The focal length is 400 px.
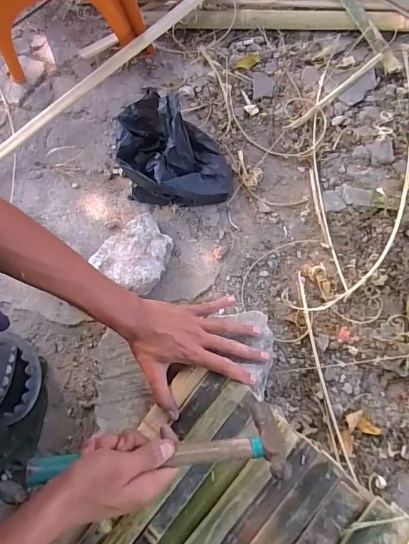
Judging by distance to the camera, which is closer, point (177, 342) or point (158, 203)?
point (177, 342)

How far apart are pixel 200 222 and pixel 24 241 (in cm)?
34.1

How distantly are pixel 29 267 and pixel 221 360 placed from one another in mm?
283

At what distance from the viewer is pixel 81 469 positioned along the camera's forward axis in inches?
16.62

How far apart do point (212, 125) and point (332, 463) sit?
55.3cm

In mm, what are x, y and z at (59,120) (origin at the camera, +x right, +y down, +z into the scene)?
(-295, -309, 737)

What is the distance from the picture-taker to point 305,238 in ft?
2.29

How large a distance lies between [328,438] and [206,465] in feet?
0.63

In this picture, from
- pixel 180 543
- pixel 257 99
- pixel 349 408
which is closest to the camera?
pixel 180 543

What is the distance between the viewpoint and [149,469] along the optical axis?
0.45m

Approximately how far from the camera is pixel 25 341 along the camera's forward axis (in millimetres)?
654

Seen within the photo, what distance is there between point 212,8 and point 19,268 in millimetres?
682

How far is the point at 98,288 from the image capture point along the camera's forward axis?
1.643ft

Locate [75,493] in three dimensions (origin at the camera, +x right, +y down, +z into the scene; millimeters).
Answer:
(-127, 207, 412)

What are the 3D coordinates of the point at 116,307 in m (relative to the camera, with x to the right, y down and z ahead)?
(-0.117, 0.042, 0.524)

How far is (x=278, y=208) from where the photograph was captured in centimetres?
70.6

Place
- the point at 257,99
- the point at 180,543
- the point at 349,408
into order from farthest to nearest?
1. the point at 257,99
2. the point at 349,408
3. the point at 180,543

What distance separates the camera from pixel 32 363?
629 mm

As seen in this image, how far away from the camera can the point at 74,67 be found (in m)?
0.78

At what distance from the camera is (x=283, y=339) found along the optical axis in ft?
2.22

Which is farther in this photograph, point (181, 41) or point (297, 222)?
point (181, 41)

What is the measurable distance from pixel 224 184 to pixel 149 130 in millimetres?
174

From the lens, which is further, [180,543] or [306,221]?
[306,221]
